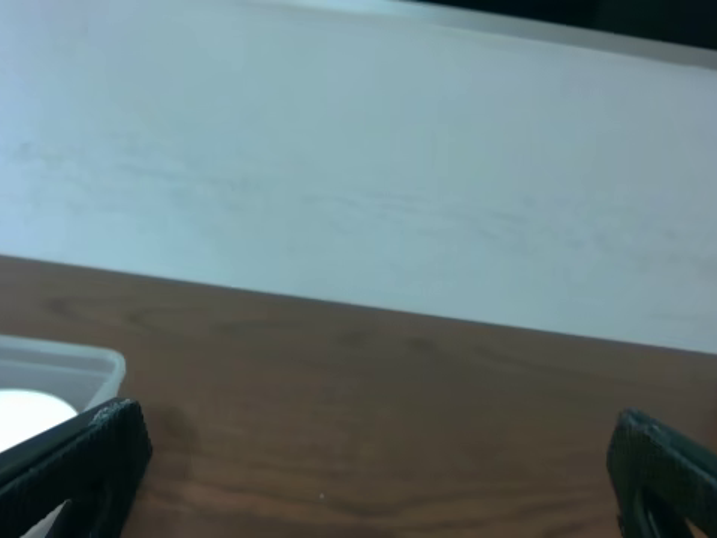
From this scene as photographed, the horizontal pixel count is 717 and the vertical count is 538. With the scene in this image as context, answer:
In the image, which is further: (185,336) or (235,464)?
(185,336)

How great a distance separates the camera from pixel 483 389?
0.517m

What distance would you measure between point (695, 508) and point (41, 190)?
0.699 m

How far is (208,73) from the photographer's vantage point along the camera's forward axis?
0.549 metres

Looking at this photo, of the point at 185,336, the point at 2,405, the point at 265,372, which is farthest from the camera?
the point at 185,336

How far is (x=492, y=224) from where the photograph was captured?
610 mm

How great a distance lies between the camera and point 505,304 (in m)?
0.651

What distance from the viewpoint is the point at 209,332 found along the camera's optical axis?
0.545 metres

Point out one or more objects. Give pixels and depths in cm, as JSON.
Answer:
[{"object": "container", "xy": [33, 366], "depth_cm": 31.4}, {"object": "white wall", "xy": [347, 166], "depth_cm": 58.5}]

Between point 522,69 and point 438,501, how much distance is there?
460 millimetres

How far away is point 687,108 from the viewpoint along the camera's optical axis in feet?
1.832

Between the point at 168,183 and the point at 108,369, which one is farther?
the point at 168,183

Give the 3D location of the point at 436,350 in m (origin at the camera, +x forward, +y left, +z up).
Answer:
(0.580, -0.095, -0.098)

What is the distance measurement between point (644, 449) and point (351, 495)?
319mm

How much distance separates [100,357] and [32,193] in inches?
15.65

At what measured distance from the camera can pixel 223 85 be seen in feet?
1.815

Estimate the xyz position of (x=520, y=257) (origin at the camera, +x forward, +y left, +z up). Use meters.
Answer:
(0.626, -0.212, 0.015)

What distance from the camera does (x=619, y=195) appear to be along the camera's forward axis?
596 millimetres
